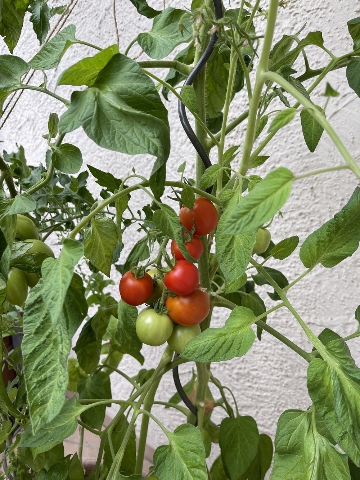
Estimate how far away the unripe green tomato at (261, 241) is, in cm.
34.2
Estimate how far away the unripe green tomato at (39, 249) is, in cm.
32.1
